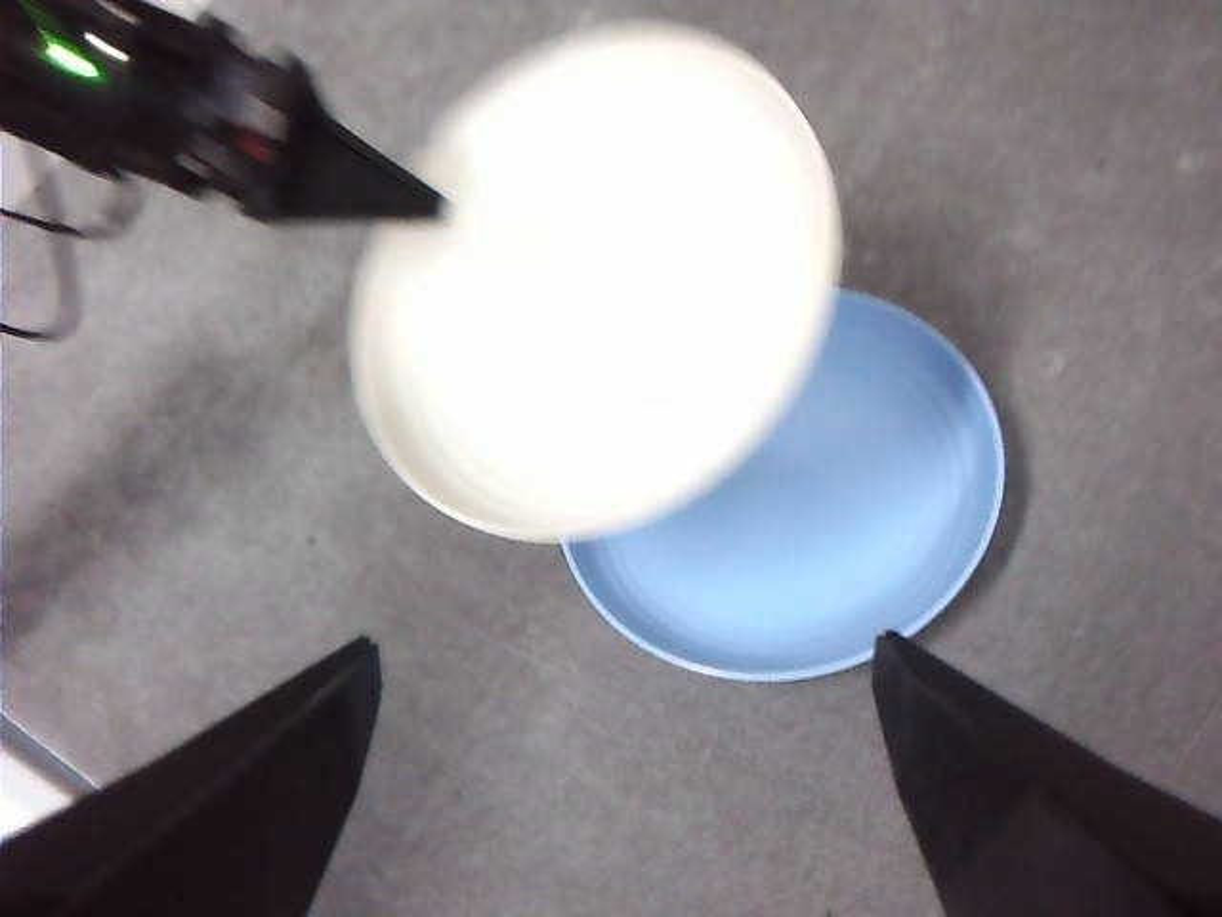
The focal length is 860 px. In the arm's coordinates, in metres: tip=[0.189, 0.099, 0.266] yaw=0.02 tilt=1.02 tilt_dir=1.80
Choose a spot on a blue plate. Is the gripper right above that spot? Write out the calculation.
Blue plate: at (841, 526)
Going straight down, the gripper lands at: (837, 910)
Offset right in the picture ~ 0.024 m
Offset up in the picture ~ 0.151 m
Picture right, in the arm's axes = (cos(yaw), sin(yaw)) = (cos(0.02), sin(0.02)) = (1.000, 0.020)
Picture up, in the arm's axes = (-sin(yaw), cos(yaw)) = (-0.020, 1.000)
Move = offset right * picture right + offset up * picture up = 0.024 * (1.000, 0.020) + 0.151 * (-0.020, 1.000) = (0.021, 0.151) m
Target = tip + move = (0.189, 0.099) + (0.021, 0.151) = (0.210, 0.250) m
Length of the move = sqrt(0.021**2 + 0.151**2) = 0.152 m
Lined up (within 0.02 m)? 0.152 >= 0.02, so no
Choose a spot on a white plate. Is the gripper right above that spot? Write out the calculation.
White plate: at (594, 277)
Going straight down, the gripper lands at: (837, 910)
Offset right in the picture ~ -0.050 m
Offset up in the picture ~ 0.206 m
Picture right, in the arm's axes = (cos(yaw), sin(yaw)) = (cos(0.02), sin(0.02)) = (1.000, 0.020)
Picture up, in the arm's axes = (-sin(yaw), cos(yaw)) = (-0.020, 1.000)
Move = offset right * picture right + offset up * picture up = -0.050 * (1.000, 0.020) + 0.206 * (-0.020, 1.000) = (-0.054, 0.205) m
Target = tip + move = (0.189, 0.099) + (-0.054, 0.205) = (0.135, 0.304) m
Length of the move = sqrt((-0.054)**2 + 0.205**2) = 0.212 m
Lined up (within 0.02 m)? 0.212 >= 0.02, so no
